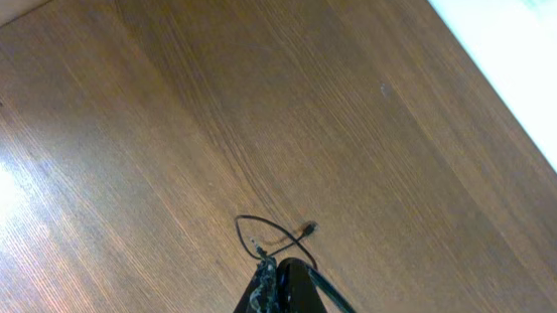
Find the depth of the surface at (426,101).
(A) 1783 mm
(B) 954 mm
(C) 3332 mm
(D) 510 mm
D
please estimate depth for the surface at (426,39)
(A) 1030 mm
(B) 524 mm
B
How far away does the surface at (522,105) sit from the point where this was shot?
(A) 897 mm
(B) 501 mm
B
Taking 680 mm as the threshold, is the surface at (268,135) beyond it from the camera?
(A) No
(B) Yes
A
